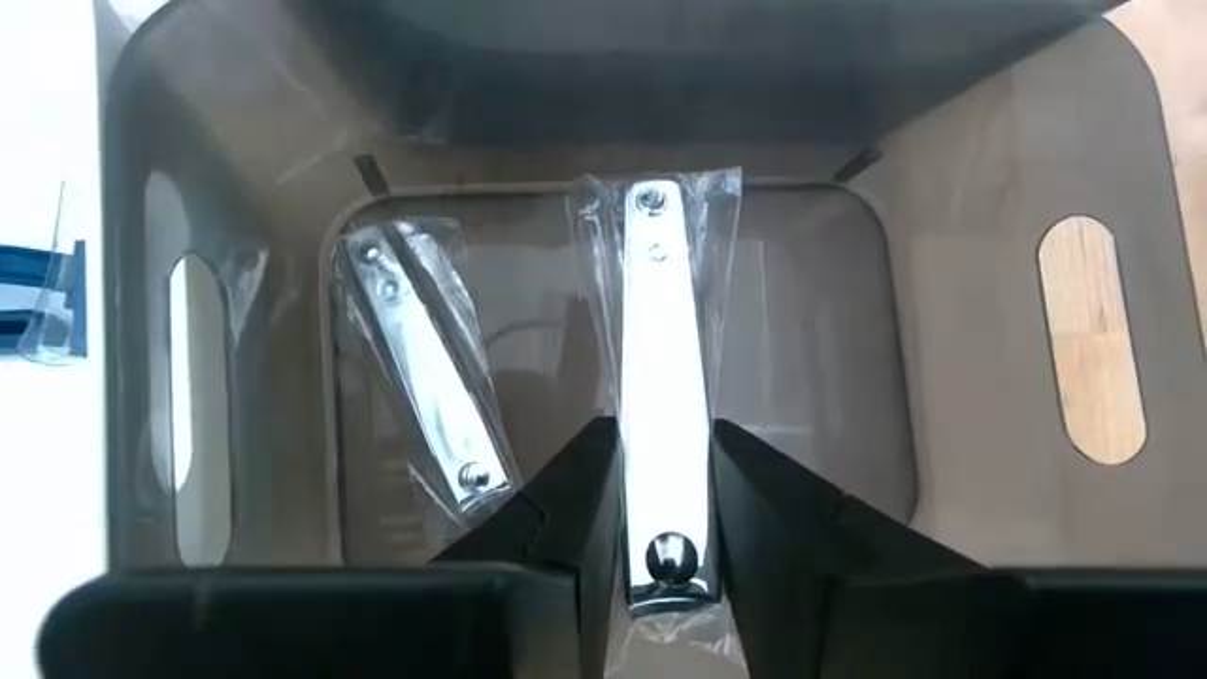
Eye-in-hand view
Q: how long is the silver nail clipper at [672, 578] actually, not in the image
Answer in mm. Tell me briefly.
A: I make the silver nail clipper at [672, 578] about 73 mm.
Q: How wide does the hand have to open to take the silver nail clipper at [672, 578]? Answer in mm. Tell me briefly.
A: Approximately 13 mm.
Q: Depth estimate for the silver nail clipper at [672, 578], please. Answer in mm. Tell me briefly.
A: Roughly 88 mm from the viewpoint.
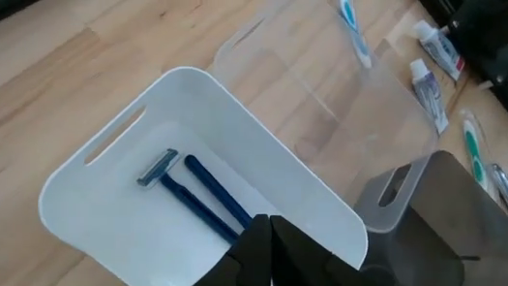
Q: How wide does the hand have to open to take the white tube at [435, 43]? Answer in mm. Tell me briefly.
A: Approximately 33 mm.
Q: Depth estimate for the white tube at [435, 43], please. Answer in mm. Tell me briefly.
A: Roughly 429 mm from the viewpoint.
